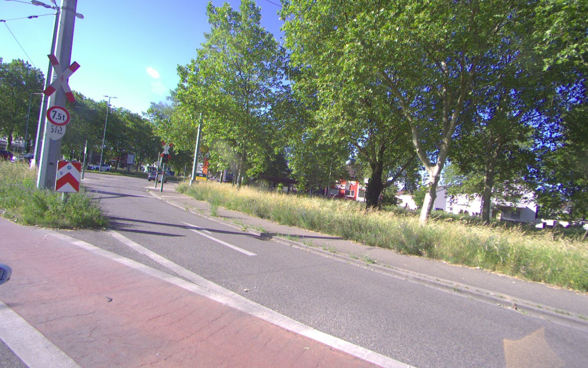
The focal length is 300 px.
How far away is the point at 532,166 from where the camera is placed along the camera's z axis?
28.4m

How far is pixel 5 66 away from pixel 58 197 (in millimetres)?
66273

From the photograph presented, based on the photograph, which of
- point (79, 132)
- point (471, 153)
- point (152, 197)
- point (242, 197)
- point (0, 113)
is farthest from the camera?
point (79, 132)

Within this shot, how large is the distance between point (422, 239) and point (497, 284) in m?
2.94

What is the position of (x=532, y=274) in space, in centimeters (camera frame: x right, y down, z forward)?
(566, 188, 720)

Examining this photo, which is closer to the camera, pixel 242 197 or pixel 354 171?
pixel 242 197

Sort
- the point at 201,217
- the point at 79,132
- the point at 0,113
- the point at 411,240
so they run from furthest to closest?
the point at 79,132, the point at 0,113, the point at 201,217, the point at 411,240

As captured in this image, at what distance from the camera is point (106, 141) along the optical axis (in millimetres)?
73531

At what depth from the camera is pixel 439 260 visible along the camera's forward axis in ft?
28.2

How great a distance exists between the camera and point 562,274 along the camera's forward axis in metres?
7.05

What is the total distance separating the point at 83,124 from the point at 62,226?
74516 mm

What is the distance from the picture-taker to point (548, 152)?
22.8 m

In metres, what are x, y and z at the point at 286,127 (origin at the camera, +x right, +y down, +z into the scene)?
(-0.78, -5.57, 27.07)

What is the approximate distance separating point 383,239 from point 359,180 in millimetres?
47381

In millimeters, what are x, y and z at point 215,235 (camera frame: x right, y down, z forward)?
(-2425, 1272, 9142)

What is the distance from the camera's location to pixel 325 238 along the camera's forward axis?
1053cm

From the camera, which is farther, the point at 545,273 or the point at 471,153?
the point at 471,153

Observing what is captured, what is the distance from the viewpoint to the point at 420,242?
9531 millimetres

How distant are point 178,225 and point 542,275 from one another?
10289mm

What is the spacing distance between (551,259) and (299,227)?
25.6ft

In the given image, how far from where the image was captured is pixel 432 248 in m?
9.36

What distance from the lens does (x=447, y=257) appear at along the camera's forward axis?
337 inches

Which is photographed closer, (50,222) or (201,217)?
(50,222)
